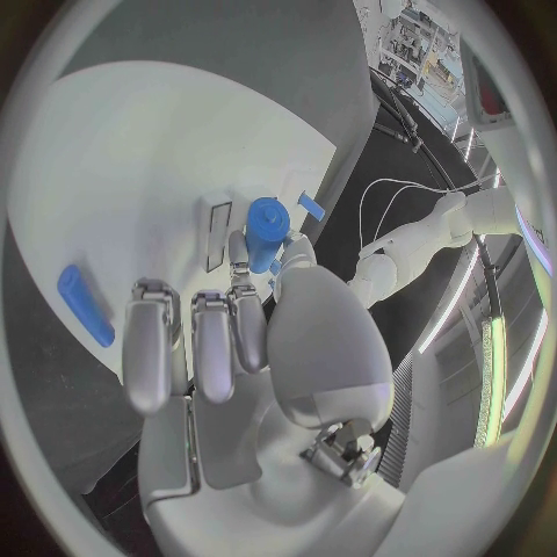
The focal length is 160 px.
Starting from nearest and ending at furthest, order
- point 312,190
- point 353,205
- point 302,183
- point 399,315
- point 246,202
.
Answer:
point 246,202 < point 302,183 < point 312,190 < point 353,205 < point 399,315

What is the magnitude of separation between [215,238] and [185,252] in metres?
0.027

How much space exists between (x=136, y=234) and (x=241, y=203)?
3.16 inches

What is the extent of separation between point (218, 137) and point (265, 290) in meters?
0.344

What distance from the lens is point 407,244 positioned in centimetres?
27.6

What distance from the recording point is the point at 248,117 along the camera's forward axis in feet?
0.296

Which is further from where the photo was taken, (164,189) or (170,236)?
(170,236)

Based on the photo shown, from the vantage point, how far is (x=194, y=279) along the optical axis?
14.3 cm

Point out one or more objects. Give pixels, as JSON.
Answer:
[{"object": "blue bar", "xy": [84, 304]}]

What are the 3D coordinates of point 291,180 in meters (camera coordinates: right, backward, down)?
(0.025, -0.193, -0.103)

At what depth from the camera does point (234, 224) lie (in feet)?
0.428

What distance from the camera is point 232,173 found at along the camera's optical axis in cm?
11.1

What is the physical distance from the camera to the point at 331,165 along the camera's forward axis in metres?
0.298

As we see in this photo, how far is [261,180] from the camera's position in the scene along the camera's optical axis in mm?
145

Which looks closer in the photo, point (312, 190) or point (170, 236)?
point (170, 236)

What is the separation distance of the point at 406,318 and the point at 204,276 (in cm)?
118.6

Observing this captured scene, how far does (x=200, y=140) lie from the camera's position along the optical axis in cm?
7.4

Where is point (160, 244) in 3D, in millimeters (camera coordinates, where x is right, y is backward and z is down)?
(-76, -90, -18)
